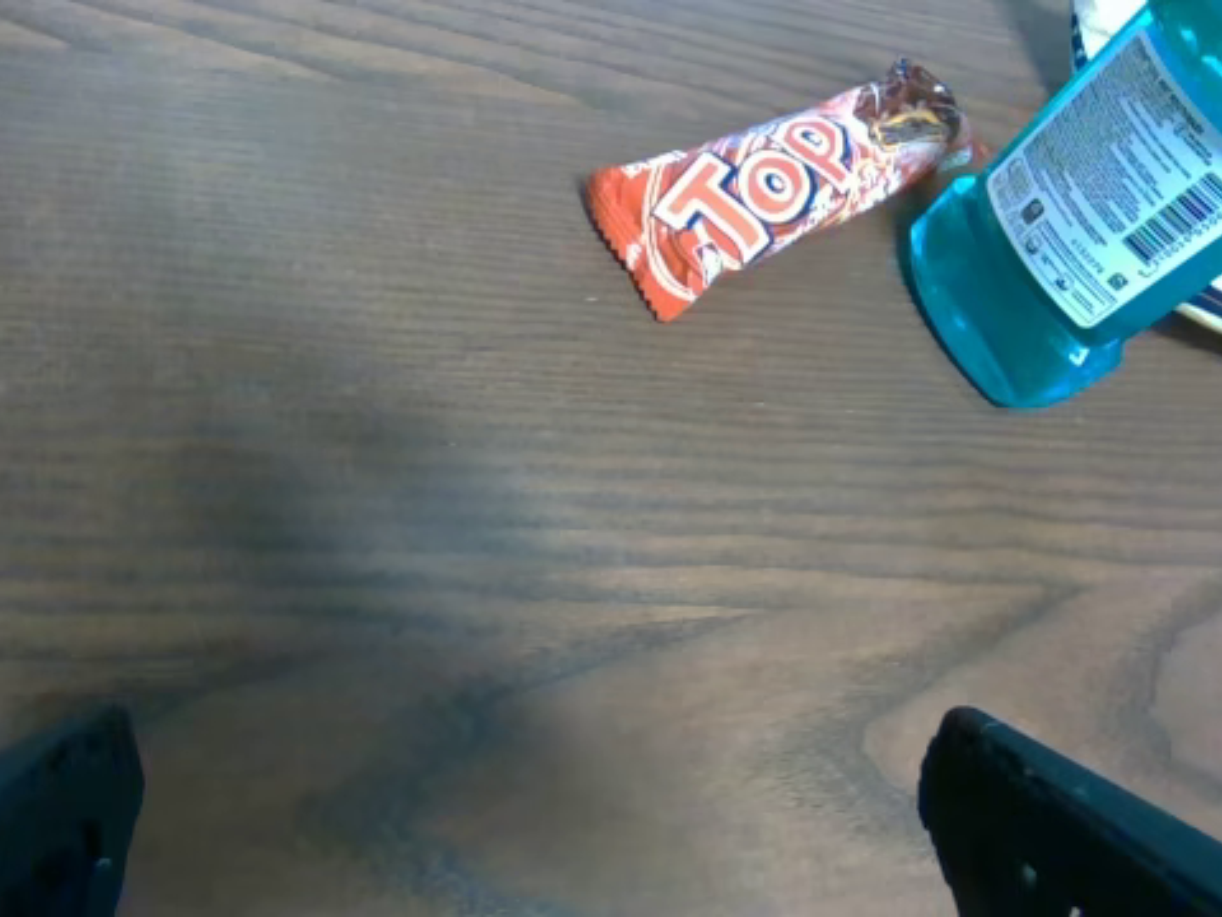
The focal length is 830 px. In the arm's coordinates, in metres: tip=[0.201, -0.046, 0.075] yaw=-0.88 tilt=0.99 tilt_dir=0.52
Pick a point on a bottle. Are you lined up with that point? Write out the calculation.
Bottle: pixel (1167, 166)
Where the gripper would land if lowered straight down: (407, 824)
Gap right in the image ≈ 0.168 m
Gap up in the image ≈ 0.149 m
Image right, in the arm's axes = (cos(yaw), sin(yaw)) = (cos(-0.88), sin(-0.88)) = (0.637, -0.771)
Image up, in the arm's axes = (-sin(yaw), cos(yaw)) = (0.771, 0.637)
Move = gap right * image right + gap up * image up = 0.168 * (0.637, -0.771) + 0.149 * (0.771, 0.637) = (0.222, -0.035) m
Target = tip + move = (0.201, -0.046) + (0.222, -0.035) = (0.423, -0.081) m
Distance to move = sqrt(0.222^2 + (-0.035)^2) = 0.225 m
Lined up (within 0.02 m)? 0.225 >= 0.02, so no
